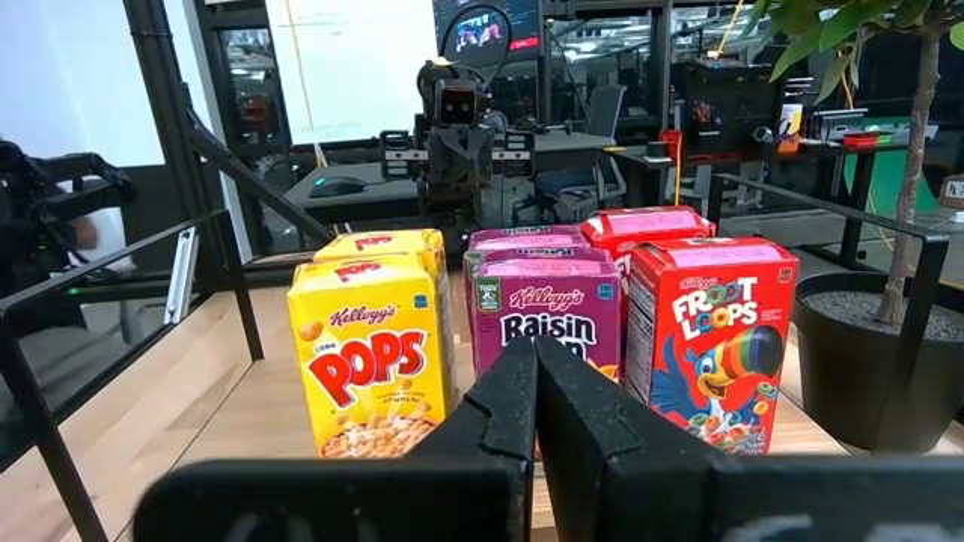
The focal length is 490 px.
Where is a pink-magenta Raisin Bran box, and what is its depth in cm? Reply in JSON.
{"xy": [547, 288], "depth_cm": 23.8}
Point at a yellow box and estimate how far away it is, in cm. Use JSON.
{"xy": [363, 300], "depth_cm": 24.7}
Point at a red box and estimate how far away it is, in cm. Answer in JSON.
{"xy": [711, 285], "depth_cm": 24.3}
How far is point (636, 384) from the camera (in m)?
0.277
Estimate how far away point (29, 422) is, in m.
0.213
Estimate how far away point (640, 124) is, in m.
3.516
